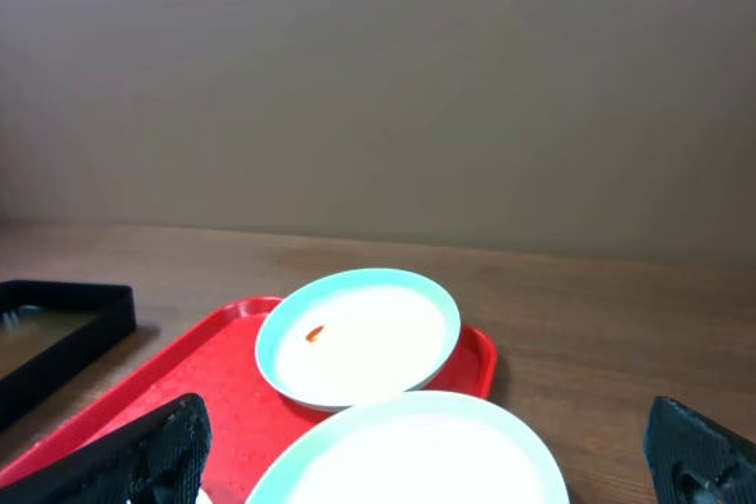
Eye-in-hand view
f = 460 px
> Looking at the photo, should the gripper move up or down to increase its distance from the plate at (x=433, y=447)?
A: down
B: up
B
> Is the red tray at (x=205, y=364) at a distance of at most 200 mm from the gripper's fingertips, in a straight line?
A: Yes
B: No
B
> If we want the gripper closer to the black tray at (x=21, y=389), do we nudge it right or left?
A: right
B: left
B
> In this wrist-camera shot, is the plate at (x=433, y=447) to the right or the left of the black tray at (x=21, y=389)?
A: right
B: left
A
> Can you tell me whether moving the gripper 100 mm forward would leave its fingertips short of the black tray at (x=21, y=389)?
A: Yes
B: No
A
